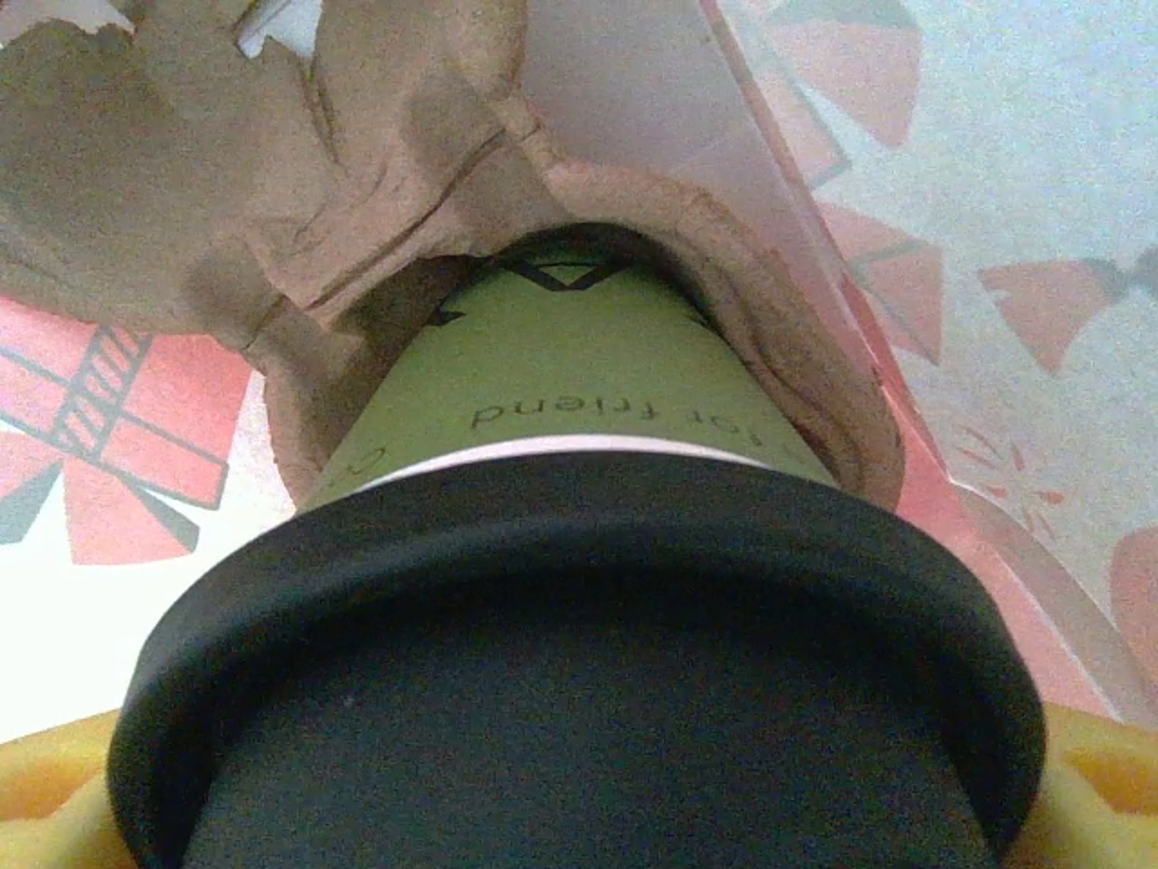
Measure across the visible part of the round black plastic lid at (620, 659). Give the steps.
True span ≈ 7.3 cm
Endpoints: (139, 662), (1018, 657)
Span in pixels = √((1018 − 139)² + (662 − 657)²) = 879 px
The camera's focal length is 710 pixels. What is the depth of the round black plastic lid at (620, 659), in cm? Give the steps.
Distance = focal length × true span ÷ span in pixels = 710 × 7.3 ÷ 879 = 5.9 cm
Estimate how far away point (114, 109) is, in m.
0.116
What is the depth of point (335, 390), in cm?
14.2
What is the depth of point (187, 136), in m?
0.124
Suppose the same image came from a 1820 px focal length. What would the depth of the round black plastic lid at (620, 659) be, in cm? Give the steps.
Distance = focal length × true span ÷ span in pixels = 1820 × 7.3 ÷ 879 = 15.1 cm
